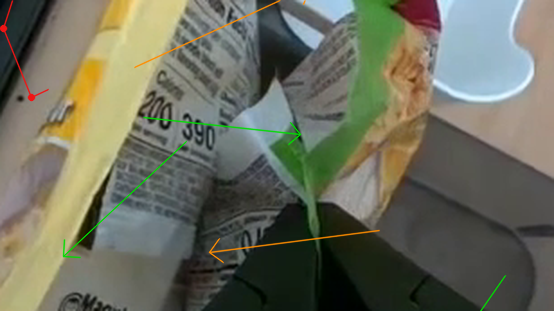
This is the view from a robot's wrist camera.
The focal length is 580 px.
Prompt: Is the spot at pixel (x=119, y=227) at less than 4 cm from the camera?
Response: No.

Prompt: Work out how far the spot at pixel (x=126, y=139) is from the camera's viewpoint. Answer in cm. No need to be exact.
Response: 9 cm.

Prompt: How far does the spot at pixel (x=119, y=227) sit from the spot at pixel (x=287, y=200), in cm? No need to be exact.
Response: 3 cm.

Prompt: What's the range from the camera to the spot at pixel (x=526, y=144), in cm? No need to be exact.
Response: 26 cm.

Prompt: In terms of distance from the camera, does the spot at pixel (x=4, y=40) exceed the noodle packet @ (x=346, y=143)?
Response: Yes.

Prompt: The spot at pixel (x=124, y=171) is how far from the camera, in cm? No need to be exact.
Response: 10 cm.

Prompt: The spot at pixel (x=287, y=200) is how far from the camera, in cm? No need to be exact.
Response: 11 cm.

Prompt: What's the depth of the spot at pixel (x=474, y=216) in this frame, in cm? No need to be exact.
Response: 25 cm.

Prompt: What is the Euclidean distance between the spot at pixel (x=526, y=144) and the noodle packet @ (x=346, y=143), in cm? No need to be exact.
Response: 19 cm.

